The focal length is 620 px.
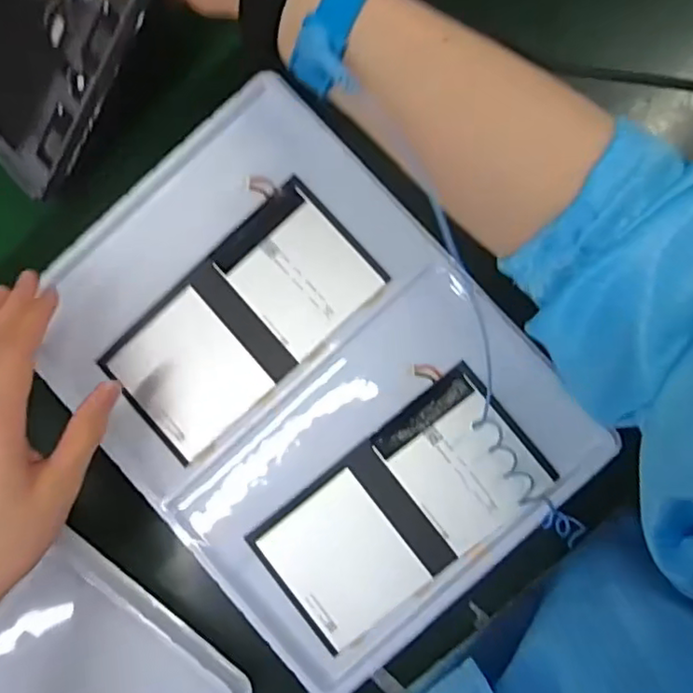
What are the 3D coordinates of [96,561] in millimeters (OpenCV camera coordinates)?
(-158, 136, 394)

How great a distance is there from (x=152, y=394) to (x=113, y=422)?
0.030 meters

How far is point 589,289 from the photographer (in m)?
0.254

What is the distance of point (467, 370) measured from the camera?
383mm

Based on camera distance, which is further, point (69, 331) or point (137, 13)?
point (69, 331)

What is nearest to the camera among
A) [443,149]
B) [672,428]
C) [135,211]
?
[672,428]

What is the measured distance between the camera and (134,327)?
40.5 centimetres

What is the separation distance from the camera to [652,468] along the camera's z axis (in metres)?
0.247

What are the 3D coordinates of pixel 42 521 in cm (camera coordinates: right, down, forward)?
(-15.3, 8.8, 31.4)

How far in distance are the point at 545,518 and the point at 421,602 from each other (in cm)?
9.1

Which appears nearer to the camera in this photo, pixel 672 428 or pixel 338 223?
pixel 672 428

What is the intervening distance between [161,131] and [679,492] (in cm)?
37.5

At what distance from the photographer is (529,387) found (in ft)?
1.230

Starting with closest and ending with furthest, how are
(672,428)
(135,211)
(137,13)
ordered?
1. (672,428)
2. (137,13)
3. (135,211)

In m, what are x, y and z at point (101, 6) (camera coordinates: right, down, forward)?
(-0.138, -0.192, 0.357)

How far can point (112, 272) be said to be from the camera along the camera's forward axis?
403 millimetres

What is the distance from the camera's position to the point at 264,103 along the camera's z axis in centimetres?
39.5

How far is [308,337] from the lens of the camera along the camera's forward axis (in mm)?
391

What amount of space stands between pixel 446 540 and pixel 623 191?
22.6 cm

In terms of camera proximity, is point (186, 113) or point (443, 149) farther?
point (186, 113)

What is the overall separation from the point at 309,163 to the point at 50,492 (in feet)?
0.791

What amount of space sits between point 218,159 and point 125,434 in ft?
0.602

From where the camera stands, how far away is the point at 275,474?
390 mm
